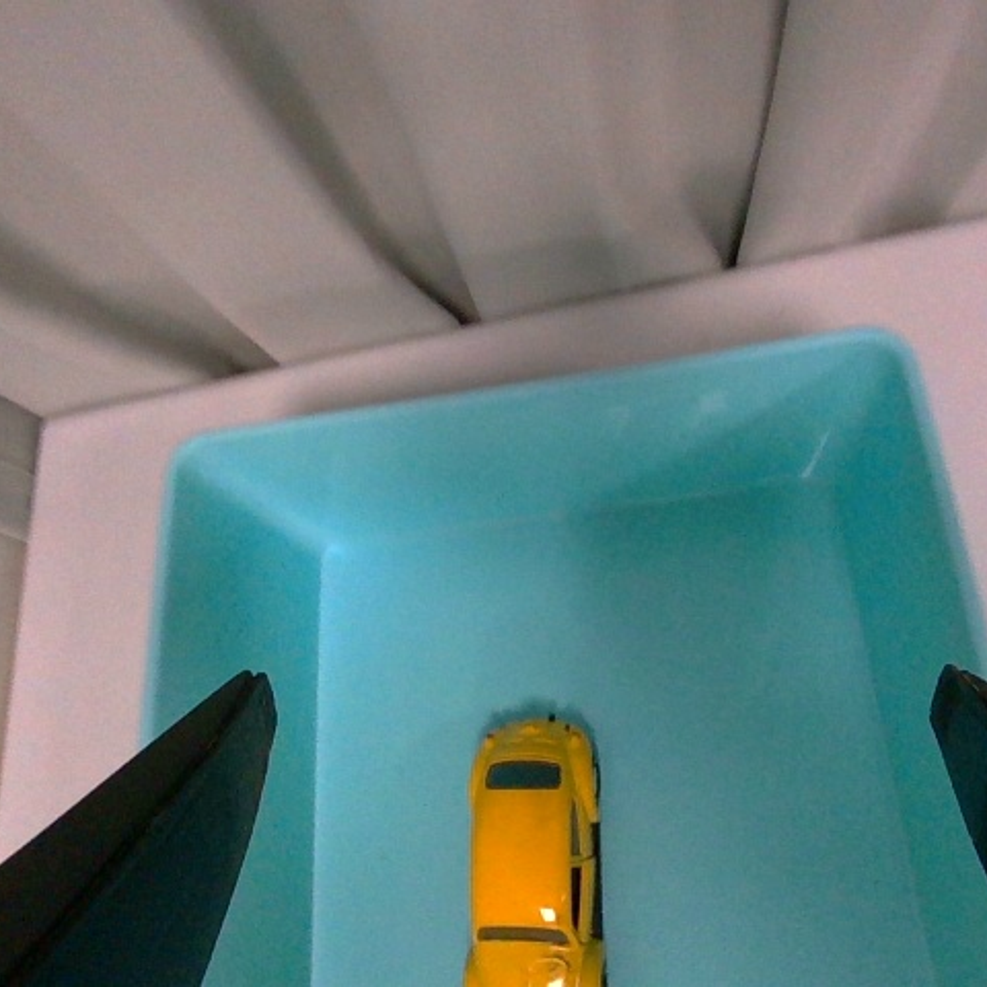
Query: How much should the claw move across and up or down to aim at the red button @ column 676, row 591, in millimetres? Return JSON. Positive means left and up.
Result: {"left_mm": null, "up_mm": null}
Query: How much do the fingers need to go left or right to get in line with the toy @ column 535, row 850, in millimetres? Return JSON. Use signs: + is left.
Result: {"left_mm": 2}
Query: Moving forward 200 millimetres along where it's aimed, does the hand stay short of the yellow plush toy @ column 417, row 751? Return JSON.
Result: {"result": null}
